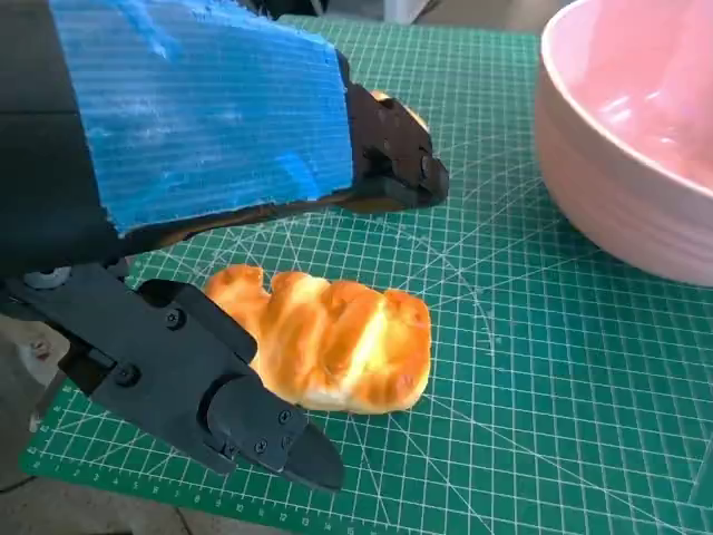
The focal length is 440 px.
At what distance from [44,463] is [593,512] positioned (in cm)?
24.5

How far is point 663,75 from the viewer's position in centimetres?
28.5

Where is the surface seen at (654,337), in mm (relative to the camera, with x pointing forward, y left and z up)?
(230, -159, -36)

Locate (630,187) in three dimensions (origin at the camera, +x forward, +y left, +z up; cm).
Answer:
(17.5, -11.1, 3.3)

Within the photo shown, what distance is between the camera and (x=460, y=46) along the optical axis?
1.331 ft

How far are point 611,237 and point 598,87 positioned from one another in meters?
0.132

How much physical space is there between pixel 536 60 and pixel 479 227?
0.214 m

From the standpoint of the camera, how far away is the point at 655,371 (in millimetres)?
219

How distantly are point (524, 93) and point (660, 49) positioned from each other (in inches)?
3.97

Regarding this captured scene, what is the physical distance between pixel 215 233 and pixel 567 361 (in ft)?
0.715

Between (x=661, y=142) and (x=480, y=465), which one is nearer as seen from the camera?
(x=480, y=465)

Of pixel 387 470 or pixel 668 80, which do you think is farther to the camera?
pixel 668 80

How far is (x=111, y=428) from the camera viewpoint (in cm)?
20.8

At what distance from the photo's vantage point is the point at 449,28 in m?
0.426

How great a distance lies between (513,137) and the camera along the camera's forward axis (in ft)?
1.075

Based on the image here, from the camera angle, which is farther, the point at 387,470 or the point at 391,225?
the point at 391,225

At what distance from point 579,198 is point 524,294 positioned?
63mm

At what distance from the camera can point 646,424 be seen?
0.204 m

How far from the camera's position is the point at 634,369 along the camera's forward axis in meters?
0.220

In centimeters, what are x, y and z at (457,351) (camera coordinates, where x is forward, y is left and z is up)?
(22.8, -5.3, -4.2)

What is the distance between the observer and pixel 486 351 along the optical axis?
228mm
